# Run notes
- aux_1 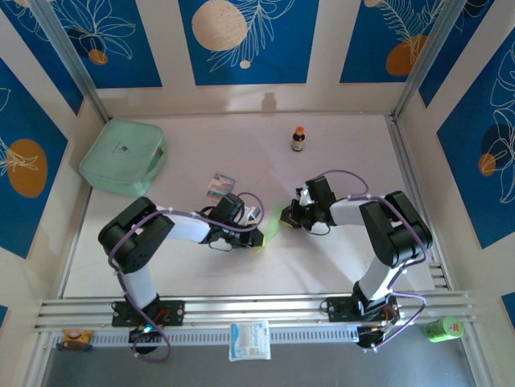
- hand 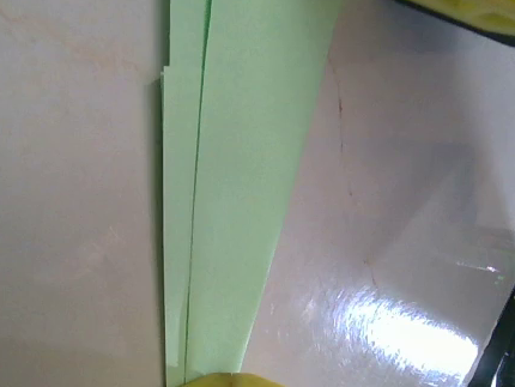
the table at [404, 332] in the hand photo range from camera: 17.4 cm
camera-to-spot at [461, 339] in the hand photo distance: 24.2 cm
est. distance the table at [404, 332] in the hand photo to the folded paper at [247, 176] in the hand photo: 11.4 cm
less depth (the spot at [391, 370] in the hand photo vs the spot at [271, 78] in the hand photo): the spot at [271, 78] in the hand photo
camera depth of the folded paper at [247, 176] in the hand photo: 9.1 cm
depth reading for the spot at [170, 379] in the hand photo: 8.1 cm
